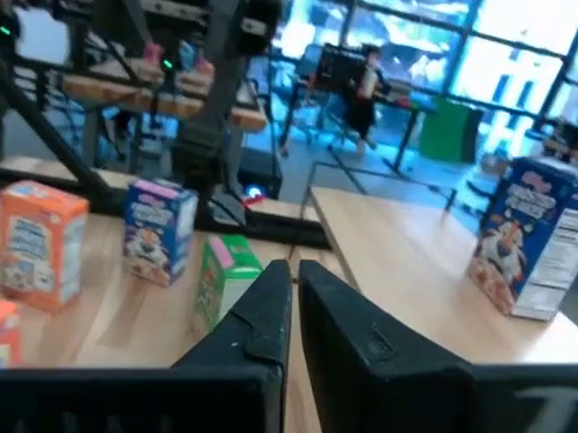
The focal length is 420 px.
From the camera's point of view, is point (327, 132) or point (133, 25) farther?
point (327, 132)

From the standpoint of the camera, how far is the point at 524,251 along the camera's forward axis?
35.1 cm

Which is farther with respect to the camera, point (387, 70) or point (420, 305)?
point (387, 70)

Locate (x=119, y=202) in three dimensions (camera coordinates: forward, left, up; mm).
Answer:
(658, 273, 23)

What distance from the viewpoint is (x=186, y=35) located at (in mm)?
364

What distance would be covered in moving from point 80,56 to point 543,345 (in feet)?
6.827

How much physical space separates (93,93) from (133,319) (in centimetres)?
151.9

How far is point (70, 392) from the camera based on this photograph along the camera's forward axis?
0.109 ft

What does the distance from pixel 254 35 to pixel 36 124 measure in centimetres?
39.9

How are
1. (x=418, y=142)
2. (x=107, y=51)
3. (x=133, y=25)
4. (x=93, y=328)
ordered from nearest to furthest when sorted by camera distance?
(x=133, y=25) → (x=93, y=328) → (x=107, y=51) → (x=418, y=142)

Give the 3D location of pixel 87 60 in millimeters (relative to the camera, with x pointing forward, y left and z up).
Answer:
(1874, 937, 727)

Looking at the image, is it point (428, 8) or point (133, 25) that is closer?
point (133, 25)

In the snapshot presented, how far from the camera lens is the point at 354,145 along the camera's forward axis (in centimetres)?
455.3

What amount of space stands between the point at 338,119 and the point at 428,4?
1492 mm

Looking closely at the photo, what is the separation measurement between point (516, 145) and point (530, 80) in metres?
0.698

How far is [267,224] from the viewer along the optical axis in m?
0.730

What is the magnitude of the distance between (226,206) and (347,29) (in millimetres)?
4160

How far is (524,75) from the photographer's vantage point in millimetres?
4651

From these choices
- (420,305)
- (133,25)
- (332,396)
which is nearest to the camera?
(332,396)

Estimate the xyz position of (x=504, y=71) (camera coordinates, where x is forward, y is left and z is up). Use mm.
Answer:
(4638, -2327, 1568)

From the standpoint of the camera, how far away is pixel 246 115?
1.669 meters

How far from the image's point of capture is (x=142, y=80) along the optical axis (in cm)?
186.1

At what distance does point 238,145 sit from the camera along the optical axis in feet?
5.807
